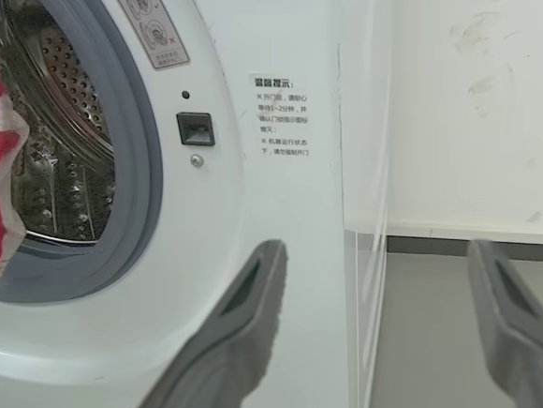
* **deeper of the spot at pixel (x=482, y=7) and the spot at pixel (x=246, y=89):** the spot at pixel (x=482, y=7)
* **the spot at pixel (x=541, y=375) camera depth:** 6.9 cm
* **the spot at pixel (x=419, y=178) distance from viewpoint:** 91.5 cm
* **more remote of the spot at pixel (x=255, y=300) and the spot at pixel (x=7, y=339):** the spot at pixel (x=7, y=339)
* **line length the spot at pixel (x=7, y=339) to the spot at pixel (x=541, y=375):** 53.7 cm
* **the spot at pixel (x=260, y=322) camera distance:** 8.9 cm
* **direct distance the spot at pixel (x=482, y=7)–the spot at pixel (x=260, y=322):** 82.0 cm
